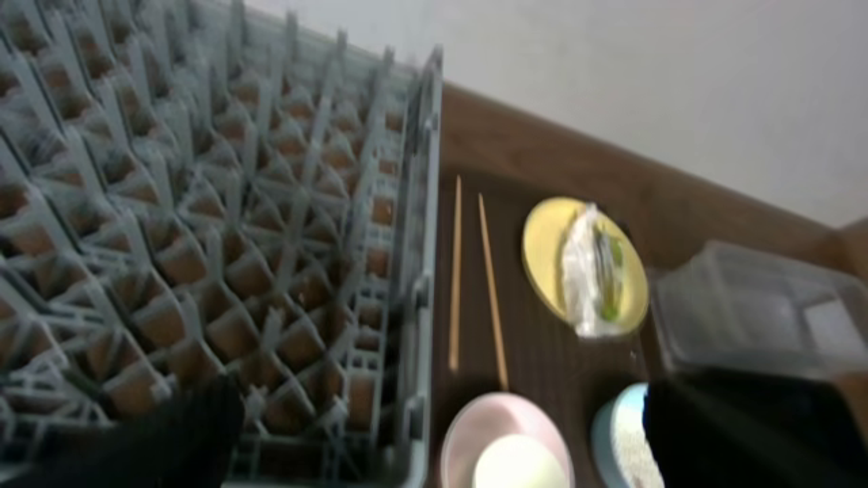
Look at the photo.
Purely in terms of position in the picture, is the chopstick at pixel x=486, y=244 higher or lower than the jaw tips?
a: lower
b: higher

b

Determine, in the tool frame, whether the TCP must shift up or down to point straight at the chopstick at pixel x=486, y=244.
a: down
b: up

a

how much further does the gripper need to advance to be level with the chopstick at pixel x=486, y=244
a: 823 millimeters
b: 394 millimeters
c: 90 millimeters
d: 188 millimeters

b

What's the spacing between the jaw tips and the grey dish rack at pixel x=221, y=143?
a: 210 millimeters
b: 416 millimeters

b

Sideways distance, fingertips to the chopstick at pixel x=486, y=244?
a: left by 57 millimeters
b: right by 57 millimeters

b

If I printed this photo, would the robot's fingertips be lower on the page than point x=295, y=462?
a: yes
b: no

b

